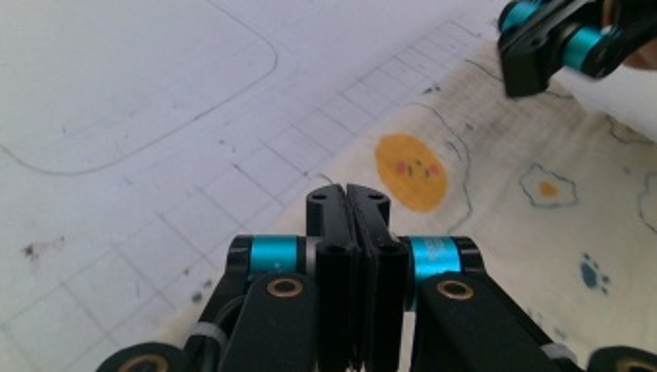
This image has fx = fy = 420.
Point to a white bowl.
I can't tell, because I don't see any white bowl.
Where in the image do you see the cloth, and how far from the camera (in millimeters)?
[568, 221], 207 mm
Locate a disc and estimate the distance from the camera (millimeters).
[415, 171], 202 mm
